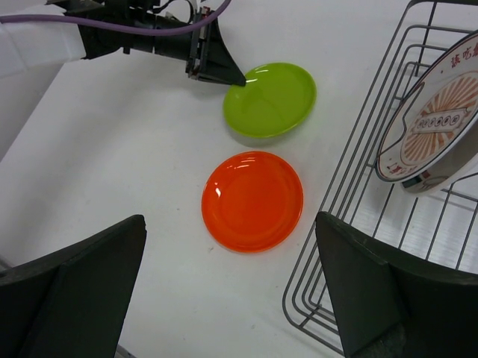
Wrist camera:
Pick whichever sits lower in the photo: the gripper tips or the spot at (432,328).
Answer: the spot at (432,328)
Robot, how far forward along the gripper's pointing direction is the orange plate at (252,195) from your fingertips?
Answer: 18.1 cm
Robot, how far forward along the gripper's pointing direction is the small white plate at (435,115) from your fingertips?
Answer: 17.6 cm
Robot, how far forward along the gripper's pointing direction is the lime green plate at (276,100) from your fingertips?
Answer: 32.6 cm
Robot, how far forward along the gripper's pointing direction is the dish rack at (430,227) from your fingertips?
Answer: 10.5 cm
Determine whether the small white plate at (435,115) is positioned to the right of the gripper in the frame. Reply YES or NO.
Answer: YES
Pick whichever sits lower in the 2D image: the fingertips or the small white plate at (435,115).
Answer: the fingertips
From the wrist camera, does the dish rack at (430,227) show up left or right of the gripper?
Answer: right
